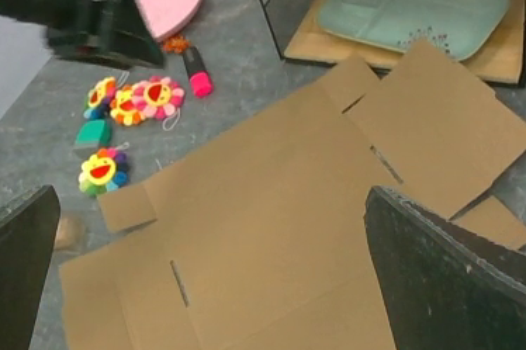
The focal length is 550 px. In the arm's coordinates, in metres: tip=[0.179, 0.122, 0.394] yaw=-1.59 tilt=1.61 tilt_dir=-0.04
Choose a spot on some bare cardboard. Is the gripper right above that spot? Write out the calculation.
Bare cardboard: pixel (236, 307)
Going straight down, the gripper lands: below the picture
Gap right in the picture ≈ -0.126 m
Gap up in the picture ≈ 0.151 m
Picture right, in the arm's axes = (cos(yaw), sin(yaw)) = (cos(-1.59), sin(-1.59)) = (-0.019, -1.000)
Picture up, in the arm's axes = (-sin(yaw), cos(yaw)) = (1.000, -0.019)
Move = gap right · picture right + gap up · picture up = -0.126 · (-0.019, -1.000) + 0.151 · (1.000, -0.019) = (0.153, 0.123) m
Goal = tip + move = (0.179, 0.122) + (0.153, 0.123) = (0.332, 0.245) m
Length of the move = √(0.153² + 0.123²) = 0.196 m
Lined up (within 0.02 m)? 0.196 ≥ 0.02, so no
